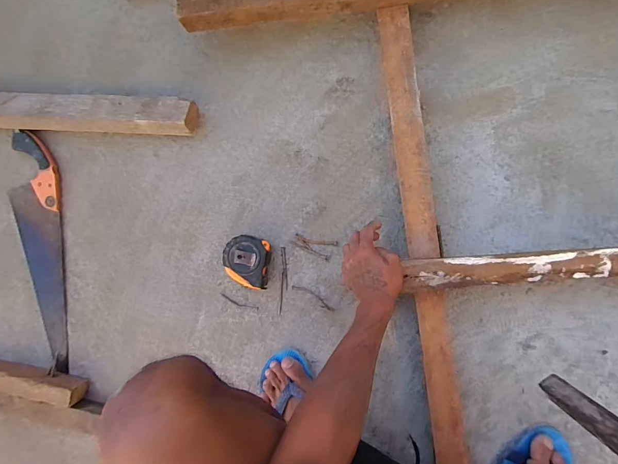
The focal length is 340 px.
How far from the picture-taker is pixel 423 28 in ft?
1.946

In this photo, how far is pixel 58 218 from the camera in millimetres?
676

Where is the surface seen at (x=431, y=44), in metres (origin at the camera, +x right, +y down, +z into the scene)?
(0.210, -0.321, 0.590)

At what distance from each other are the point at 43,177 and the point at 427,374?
0.785m

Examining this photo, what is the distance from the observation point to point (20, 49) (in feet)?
2.283

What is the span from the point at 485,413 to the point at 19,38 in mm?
1129

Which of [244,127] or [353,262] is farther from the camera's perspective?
[244,127]

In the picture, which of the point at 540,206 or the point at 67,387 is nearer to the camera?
the point at 540,206

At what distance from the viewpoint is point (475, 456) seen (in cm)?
56.9

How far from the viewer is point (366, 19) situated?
60.5cm

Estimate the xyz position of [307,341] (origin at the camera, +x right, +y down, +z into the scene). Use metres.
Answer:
(-0.003, 0.195, 0.612)

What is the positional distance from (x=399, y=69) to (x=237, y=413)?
529 millimetres

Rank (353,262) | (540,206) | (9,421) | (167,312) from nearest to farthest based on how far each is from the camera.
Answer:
(353,262) → (540,206) → (167,312) → (9,421)

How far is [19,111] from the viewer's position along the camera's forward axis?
641 mm

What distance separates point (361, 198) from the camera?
23.81 inches

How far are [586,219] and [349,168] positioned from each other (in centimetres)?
39.3

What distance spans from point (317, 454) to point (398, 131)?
454mm

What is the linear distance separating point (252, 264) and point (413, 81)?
1.290 ft

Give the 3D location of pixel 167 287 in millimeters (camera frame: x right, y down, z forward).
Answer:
(-265, 105, 643)

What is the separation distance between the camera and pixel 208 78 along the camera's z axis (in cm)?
64.0

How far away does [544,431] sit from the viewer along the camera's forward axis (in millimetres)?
553

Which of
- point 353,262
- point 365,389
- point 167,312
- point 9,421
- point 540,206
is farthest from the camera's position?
point 9,421
